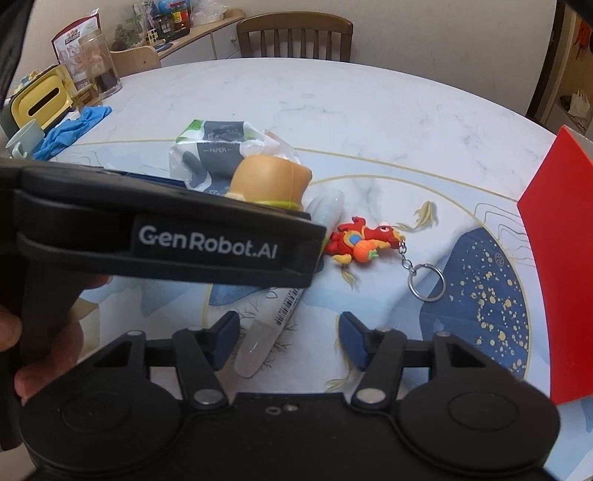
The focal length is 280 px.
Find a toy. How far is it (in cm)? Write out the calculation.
Position in the image: (343, 246)
Edges: (327, 254), (390, 226)
Size in the image = √((390 - 327)² + (254 - 226)²) = 69 px
Real size ≈ 4.8 cm
Distance from the camera = focal length · real size / size in the image = 280 · 4.8 / 69 = 19.5 cm
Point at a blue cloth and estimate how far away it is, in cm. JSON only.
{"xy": [75, 132], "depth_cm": 34.0}
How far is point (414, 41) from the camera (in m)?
0.744
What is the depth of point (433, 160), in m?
0.250
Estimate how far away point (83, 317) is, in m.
0.173
